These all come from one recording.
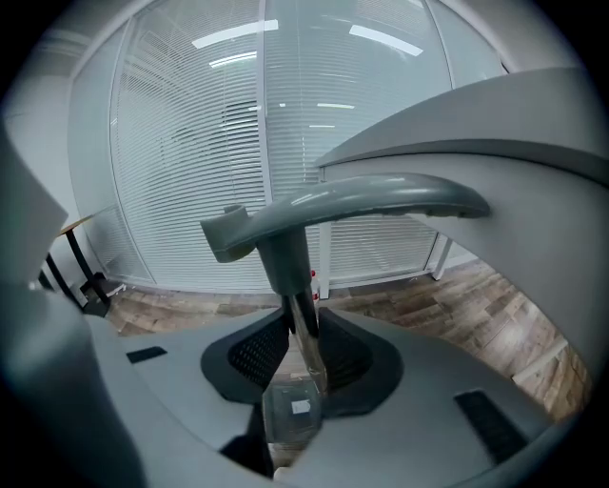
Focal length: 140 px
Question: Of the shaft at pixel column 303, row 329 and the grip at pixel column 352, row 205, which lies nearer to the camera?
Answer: The grip

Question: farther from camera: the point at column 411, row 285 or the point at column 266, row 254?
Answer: The point at column 411, row 285

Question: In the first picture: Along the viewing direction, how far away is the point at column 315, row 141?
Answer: 21.3 inches

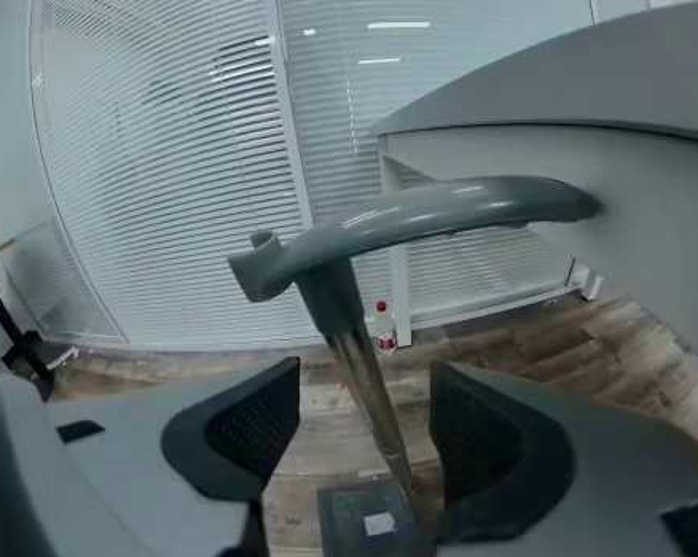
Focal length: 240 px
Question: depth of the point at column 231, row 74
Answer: 18.9 inches

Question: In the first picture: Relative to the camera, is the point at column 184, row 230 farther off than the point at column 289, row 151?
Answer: Yes

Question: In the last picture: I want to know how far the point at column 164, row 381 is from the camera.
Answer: 33.5 inches

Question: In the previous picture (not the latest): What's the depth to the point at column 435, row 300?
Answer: 29.3 inches

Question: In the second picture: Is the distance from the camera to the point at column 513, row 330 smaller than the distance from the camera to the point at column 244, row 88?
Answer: No

